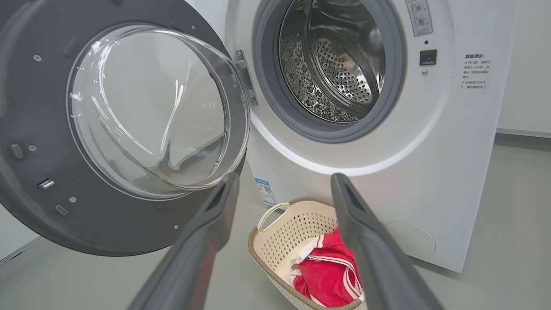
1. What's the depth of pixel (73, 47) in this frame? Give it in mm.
298
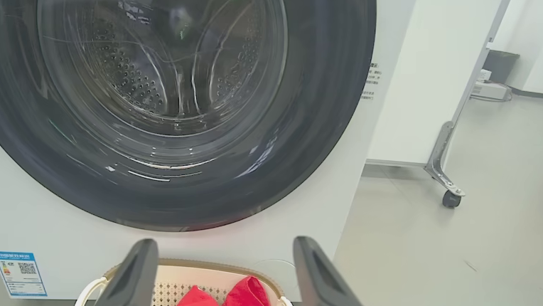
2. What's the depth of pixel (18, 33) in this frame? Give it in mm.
391
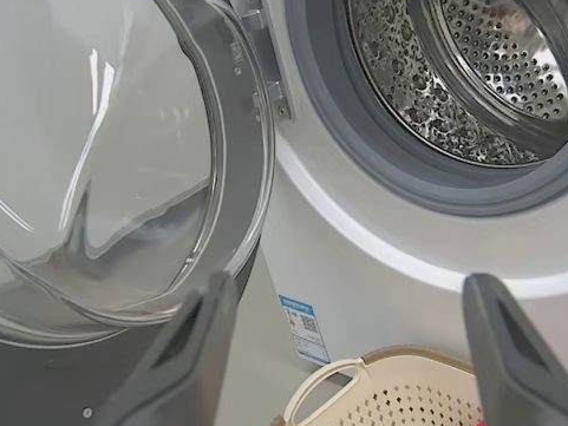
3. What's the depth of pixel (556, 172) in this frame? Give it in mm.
452
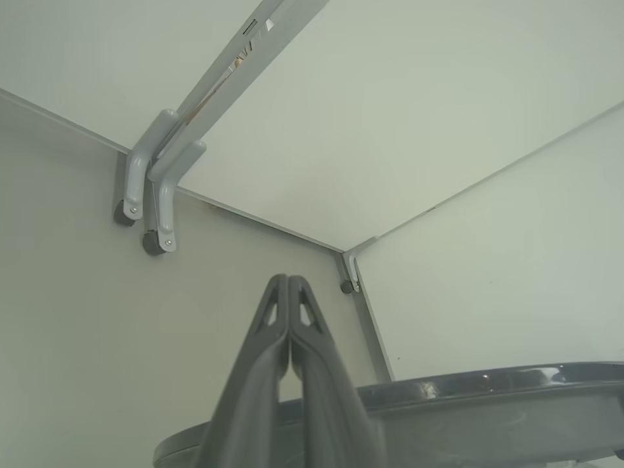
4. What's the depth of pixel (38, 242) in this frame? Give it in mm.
512
